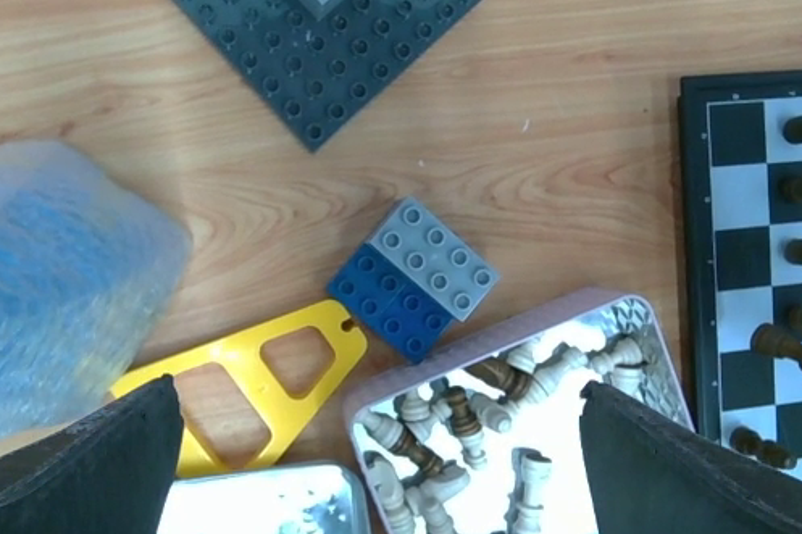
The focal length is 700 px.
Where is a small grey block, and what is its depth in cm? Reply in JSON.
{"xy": [423, 249], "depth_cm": 35.4}
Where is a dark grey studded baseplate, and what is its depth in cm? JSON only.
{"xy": [315, 65], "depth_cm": 36.8}
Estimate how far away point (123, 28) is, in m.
0.358
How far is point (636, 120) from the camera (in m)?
0.406
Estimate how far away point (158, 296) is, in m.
0.333
